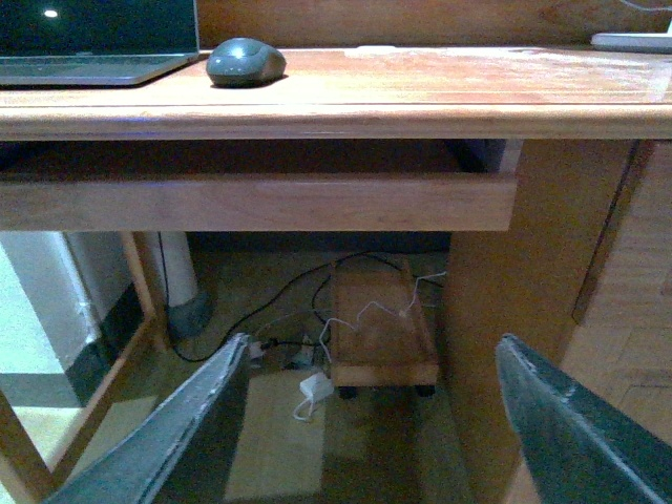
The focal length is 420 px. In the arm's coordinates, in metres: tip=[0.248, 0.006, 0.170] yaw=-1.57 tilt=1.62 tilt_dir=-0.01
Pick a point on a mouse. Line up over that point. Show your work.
Mouse: pixel (247, 62)
Where the gripper would land: (369, 350)
Offset right in the picture: about -0.087 m
Offset up in the picture: about 0.338 m
Picture right, in the arm's axes = (cos(yaw), sin(yaw)) = (cos(-1.57), sin(-1.57)) = (0.001, -1.000)
Picture up, in the arm's axes = (-sin(yaw), cos(yaw)) = (1.000, 0.001)
Move = offset right * picture right + offset up * picture up = -0.087 * (0.001, -1.000) + 0.338 * (1.000, 0.001) = (0.338, 0.087) m
Goal = tip + move = (0.248, 0.006) + (0.338, 0.087) = (0.586, 0.093) m
Distance to move = sqrt(0.338^2 + 0.087^2) = 0.349 m
Lined up to begin with (within 0.02 m)? 0.349 >= 0.02, so no
